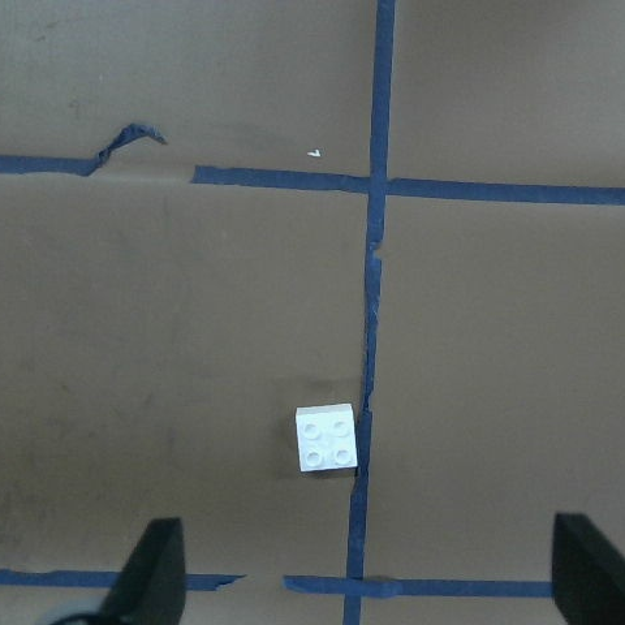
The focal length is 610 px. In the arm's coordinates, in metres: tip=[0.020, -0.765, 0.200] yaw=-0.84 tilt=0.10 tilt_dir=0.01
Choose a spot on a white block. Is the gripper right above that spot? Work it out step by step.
White block: at (324, 426)
Going straight down, the gripper lands at: (320, 401)
Offset right in the image ≈ 0.001 m
Offset up in the image ≈ -0.011 m
Image right, in the arm's axes = (cos(yaw), sin(yaw)) = (cos(-0.84), sin(-0.84)) = (0.667, -0.745)
Image up, in the arm's axes = (-sin(yaw), cos(yaw)) = (0.745, 0.667)
Move = offset right × image right + offset up × image up = 0.001 × (0.667, -0.745) + (-0.011) × (0.745, 0.667) = (-0.008, -0.008) m
New position = tip + move = (0.020, -0.765) + (-0.008, -0.008) = (0.012, -0.773) m
Distance to move = √((-0.008)² + (-0.008)²) = 0.011 m
Lined up (within 0.02 m)? 0.011 < 0.02, so yes
